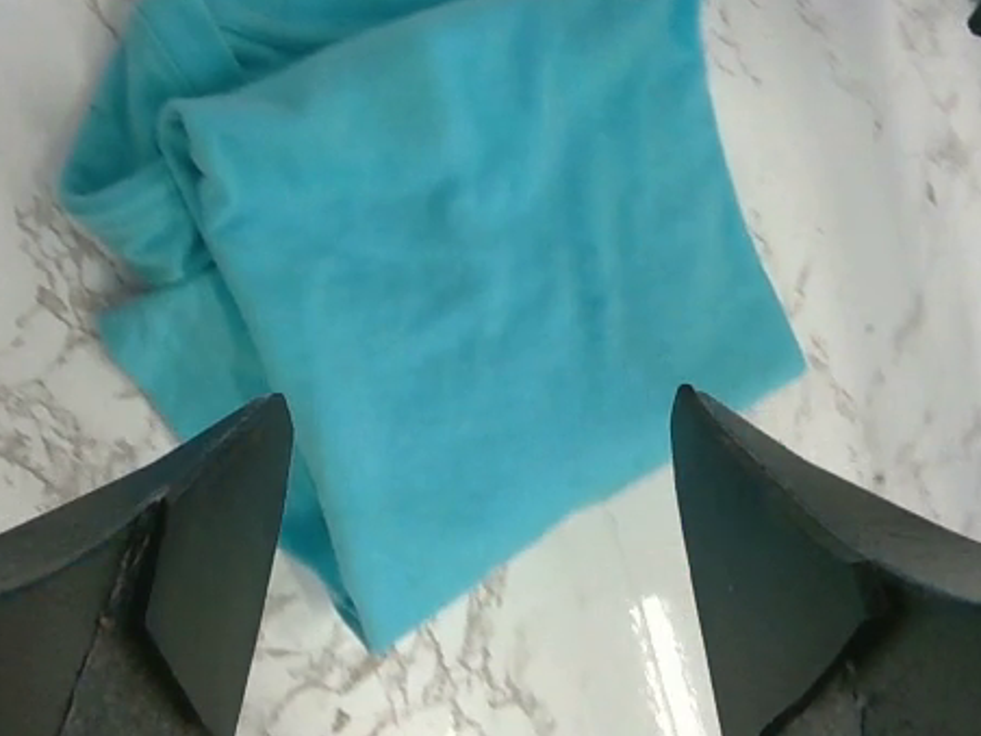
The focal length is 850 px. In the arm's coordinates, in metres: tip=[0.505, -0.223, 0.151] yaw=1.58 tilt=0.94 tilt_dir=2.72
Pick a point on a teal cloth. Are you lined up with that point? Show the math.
Teal cloth: at (432, 209)
Spot straight below the gripper: (300, 359)
Offset right in the image ≈ 0.043 m
Offset up in the image ≈ 0.043 m
Image right, in the arm's axes = (cos(yaw), sin(yaw)) = (cos(1.58), sin(1.58)) = (-0.009, 1.000)
Image up, in the arm's axes = (-sin(yaw), cos(yaw)) = (-1.000, -0.009)
Move = offset right × image right + offset up × image up = 0.043 × (-0.009, 1.000) + 0.043 × (-1.000, -0.009) = (-0.043, 0.043) m
New position = tip + move = (0.505, -0.223) + (-0.043, 0.043) = (0.462, -0.180) m
Length of the move = √((-0.043)² + 0.043²) = 0.061 m
Lined up (within 0.02 m)? 0.061 ≥ 0.02, so no
